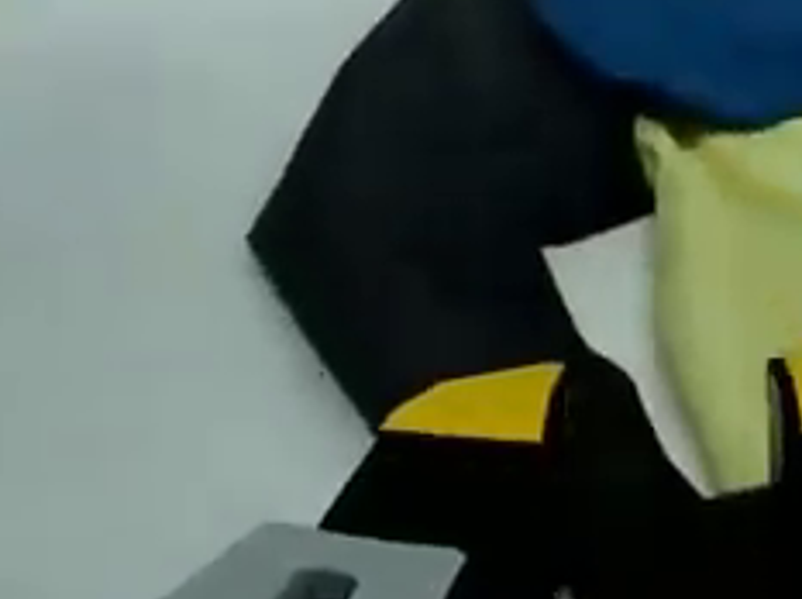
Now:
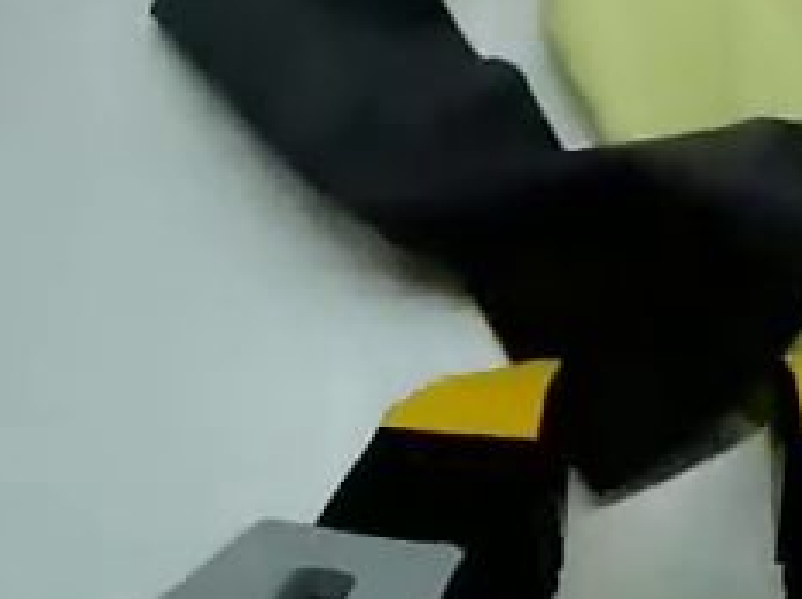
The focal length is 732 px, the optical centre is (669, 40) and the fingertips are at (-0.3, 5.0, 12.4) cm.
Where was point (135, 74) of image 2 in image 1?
[223, 297]
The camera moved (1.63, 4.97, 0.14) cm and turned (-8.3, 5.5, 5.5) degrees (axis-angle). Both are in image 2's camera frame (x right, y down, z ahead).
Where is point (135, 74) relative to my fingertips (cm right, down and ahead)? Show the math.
In image 1: (223, 297)
Lens distortion: too large to triangulate
Depth ≈ 16.3 cm
Right of the camera ≈ -14.8 cm
Down from the camera ≈ 0.9 cm
From the fingertips = (right, down, depth) − fingertips = (-14.8, 0.9, 16.3) − (-0.3, 5.0, 12.4) = (-14.5, -4.1, 3.9) cm
Between the fingers? no
